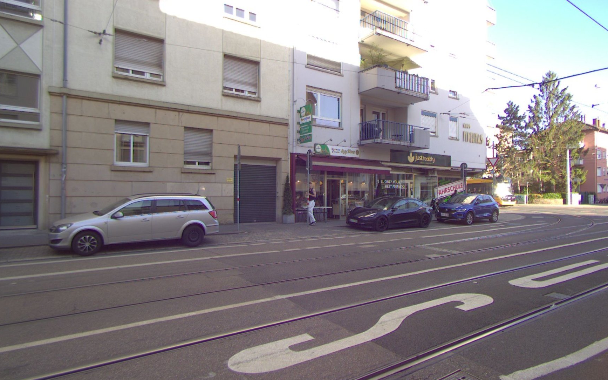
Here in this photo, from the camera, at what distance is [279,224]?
14.7 meters

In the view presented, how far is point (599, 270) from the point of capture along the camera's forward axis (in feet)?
21.4

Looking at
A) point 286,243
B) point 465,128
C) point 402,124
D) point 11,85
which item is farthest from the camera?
point 465,128

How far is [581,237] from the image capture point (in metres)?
11.1

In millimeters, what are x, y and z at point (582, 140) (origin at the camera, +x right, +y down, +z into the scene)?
(47280, -8019, 58556)

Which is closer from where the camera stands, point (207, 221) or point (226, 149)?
point (207, 221)

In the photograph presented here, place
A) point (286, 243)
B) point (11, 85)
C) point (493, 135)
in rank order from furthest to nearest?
point (493, 135) → point (11, 85) → point (286, 243)

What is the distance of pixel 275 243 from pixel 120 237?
4.22m

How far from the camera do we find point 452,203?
18019 millimetres

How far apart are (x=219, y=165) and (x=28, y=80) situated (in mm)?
8320

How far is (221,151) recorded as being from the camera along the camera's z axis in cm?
1480

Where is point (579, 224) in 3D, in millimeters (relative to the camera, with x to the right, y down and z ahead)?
(12345, 1475, 15541)

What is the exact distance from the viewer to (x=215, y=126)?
14606 mm

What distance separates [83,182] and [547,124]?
61772 mm

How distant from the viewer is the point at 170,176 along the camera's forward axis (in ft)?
44.7

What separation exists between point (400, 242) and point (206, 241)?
5911 mm

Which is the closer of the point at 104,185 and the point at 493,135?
the point at 104,185

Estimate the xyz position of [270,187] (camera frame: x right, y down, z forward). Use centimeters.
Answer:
(-163, -11, 1657)

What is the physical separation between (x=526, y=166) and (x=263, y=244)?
70198 mm

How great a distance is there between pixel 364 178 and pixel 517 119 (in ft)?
168

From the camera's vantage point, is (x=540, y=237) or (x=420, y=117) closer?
(x=540, y=237)

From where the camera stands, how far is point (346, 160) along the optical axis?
1823cm

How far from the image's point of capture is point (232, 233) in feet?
40.4
